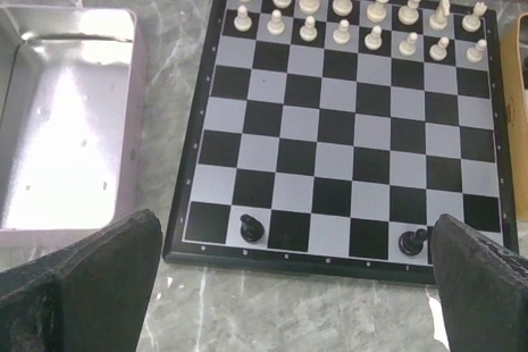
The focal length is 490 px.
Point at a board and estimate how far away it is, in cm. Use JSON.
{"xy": [346, 144], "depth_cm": 41.8}
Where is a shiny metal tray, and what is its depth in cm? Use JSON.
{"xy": [40, 186], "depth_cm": 39.0}
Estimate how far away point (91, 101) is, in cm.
42.4
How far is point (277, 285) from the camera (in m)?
0.382
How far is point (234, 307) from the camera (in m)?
0.372
